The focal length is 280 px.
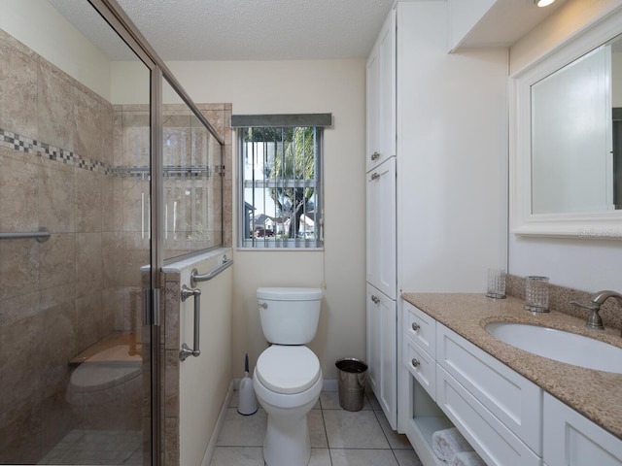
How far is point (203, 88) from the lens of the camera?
2098 mm

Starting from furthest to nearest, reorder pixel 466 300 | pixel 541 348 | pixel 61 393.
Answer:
pixel 466 300 → pixel 541 348 → pixel 61 393

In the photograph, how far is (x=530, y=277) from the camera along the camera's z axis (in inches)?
46.8

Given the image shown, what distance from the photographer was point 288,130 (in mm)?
2152

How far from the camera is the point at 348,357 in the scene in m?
2.10

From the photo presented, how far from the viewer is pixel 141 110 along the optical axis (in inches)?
42.3

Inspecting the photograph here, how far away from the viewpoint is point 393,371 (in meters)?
1.53

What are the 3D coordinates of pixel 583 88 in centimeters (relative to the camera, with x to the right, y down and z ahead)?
(108, -57, 110)

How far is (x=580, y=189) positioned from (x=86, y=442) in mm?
2003

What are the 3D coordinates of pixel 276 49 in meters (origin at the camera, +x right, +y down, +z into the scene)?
(-0.24, -1.29, 1.95)

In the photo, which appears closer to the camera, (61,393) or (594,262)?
(61,393)

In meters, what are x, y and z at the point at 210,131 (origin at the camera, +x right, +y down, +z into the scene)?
(-0.67, -0.67, 1.85)

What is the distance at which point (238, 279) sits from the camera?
6.91 feet

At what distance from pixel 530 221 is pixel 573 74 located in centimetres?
63

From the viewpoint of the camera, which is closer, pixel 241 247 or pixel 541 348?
pixel 541 348

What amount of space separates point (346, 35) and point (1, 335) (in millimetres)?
2162

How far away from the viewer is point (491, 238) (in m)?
1.48

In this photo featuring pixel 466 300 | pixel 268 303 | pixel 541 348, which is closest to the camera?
pixel 541 348

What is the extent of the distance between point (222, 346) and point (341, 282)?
93 cm

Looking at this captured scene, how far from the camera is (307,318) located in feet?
6.11

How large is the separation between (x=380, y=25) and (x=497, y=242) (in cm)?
147

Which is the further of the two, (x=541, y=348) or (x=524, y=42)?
(x=524, y=42)

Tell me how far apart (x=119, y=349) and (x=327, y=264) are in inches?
54.4
